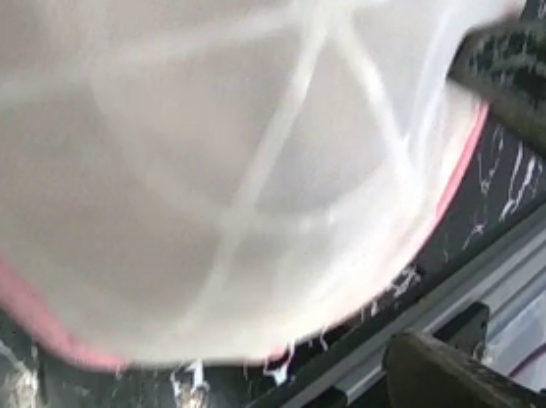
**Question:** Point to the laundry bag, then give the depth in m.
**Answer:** (173, 63), 0.155 metres

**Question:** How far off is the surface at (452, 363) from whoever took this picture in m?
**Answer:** 0.124 metres

